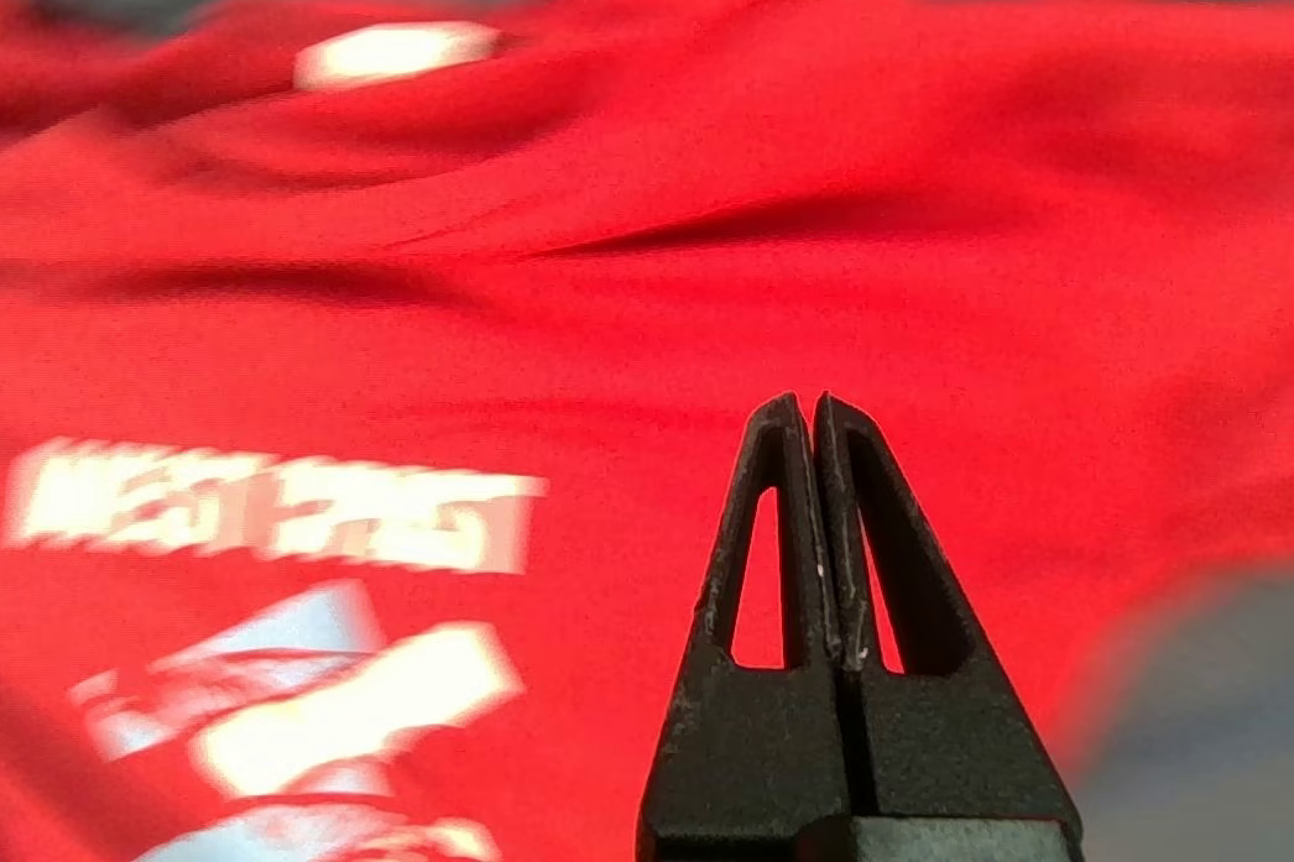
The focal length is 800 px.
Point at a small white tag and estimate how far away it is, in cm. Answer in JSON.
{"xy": [381, 53], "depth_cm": 19.6}
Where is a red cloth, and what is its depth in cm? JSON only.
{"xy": [1107, 220], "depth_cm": 20.1}
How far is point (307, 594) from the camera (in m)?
0.220
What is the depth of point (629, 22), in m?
0.186
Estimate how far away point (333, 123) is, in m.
0.196
